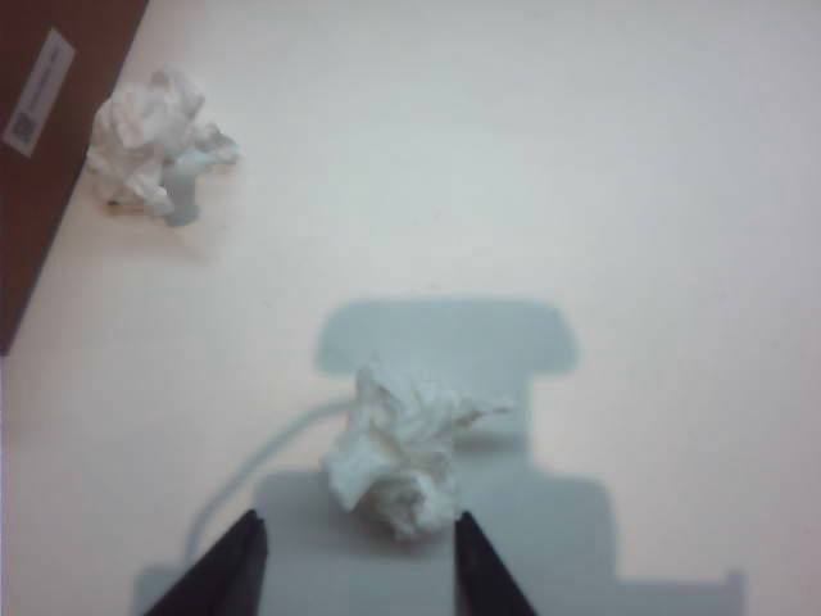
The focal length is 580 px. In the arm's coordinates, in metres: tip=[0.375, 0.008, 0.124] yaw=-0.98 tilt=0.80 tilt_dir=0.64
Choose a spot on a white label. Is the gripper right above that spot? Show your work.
White label: pixel (39, 94)
Where the gripper would land: (399, 502)
Gap right in the image ≈ -0.122 m
Gap up in the image ≈ 0.125 m
Image right, in the arm's axes = (cos(yaw), sin(yaw)) = (cos(-0.98), sin(-0.98)) = (0.557, -0.830)
Image up, in the arm's axes = (-sin(yaw), cos(yaw)) = (0.830, 0.557)
Move = gap right × image right + gap up × image up = -0.122 × (0.557, -0.830) + 0.125 × (0.830, 0.557) = (0.036, 0.171) m
New position = tip + move = (0.375, 0.008) + (0.036, 0.171) = (0.411, 0.179) m
Distance to move = √(0.036² + 0.171²) = 0.175 m
Lined up (within 0.02 m)? 0.175 ≥ 0.02, so no
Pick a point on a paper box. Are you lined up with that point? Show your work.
Paper box: pixel (51, 154)
Where the gripper would land: (399, 502)
Gap right in the image ≈ -0.125 m
Gap up in the image ≈ 0.112 m
Image right, in the arm's axes = (cos(yaw), sin(yaw)) = (cos(-0.98), sin(-0.98)) = (0.557, -0.830)
Image up, in the arm's axes = (-sin(yaw), cos(yaw)) = (0.830, 0.557)
Move = gap right × image right + gap up × image up = -0.125 × (0.557, -0.830) + 0.112 × (0.830, 0.557) = (0.023, 0.166) m
New position = tip + move = (0.375, 0.008) + (0.023, 0.166) = (0.398, 0.174) m
Distance to move = √(0.023² + 0.166²) = 0.168 m
Lined up (within 0.02 m)? 0.168 ≥ 0.02, so no
